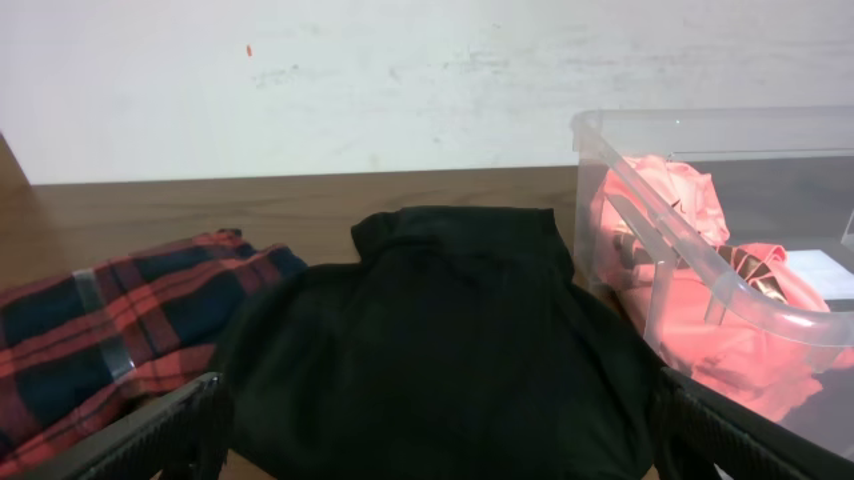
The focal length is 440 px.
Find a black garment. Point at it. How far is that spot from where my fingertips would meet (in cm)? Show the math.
Where the fingertips would meet: pixel (424, 394), depth ≈ 9.5 cm
Black garment: pixel (427, 348), depth ≈ 27.7 cm
Ahead = object depth - fingertip depth = 27.7 - 9.5 = 18.2 cm
Right of the fingertips ≈ 0.0 cm
Down from the fingertips ≈ 3.5 cm
Distance = √(ahead² + right² + down²) = √(18.2² + 0.0² + 3.5²) = 18.5 cm
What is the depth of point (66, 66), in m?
0.521
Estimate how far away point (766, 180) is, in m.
0.409
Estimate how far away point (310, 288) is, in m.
0.296
